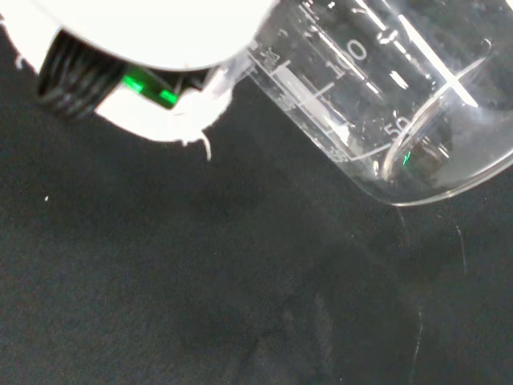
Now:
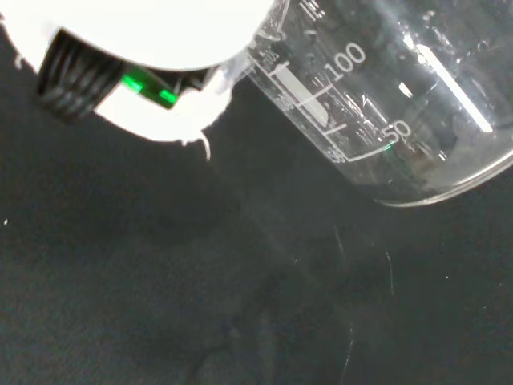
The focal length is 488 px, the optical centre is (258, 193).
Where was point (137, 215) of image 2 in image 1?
[179, 189]
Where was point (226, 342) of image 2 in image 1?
[280, 325]
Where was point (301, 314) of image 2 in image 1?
[362, 295]
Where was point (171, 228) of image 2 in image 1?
[215, 202]
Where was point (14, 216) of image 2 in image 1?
[54, 192]
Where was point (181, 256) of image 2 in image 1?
[227, 232]
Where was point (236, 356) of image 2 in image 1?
[292, 340]
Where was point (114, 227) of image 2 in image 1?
[156, 202]
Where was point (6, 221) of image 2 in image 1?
[46, 198]
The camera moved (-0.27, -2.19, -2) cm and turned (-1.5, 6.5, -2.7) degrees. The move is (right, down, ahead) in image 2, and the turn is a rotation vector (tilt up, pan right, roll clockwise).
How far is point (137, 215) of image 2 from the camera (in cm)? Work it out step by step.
Match in image 1: (179, 189)
Lens distortion: small
With the camera's turn undone = (179, 189) rotated by (1.5, -6.5, 2.7) degrees = (121, 171)
Parallax in y = 171 - 215 = -44 px
Pixels from centre = 171 - 193 = -22 px
Depth = (focal length · move down - pixels from centre · move ahead) / parallax = (488 · (-2.19) - (-22) · (-2)) / (-44) = (-1068.72 - 44) / (-44) = -1112.72 / (-44) = 25.3 cm
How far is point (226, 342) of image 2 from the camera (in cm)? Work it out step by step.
Match in image 1: (280, 325)
Lens distortion: small
With the camera's turn undone = (280, 325) rotated by (1.5, -6.5, 2.7) degrees = (219, 311)
Parallax in y = 311 - 342 = -31 px
Pixels from centre = 311 - 193 = 118 px
Depth = (focal length · move down - pixels from centre · move ahead) / parallax = (488 · (-2.19) - 118 · (-2)) / (-31) = (-1068.72 - (-236)) / (-31) = -832.72 / (-31) = 26.9 cm
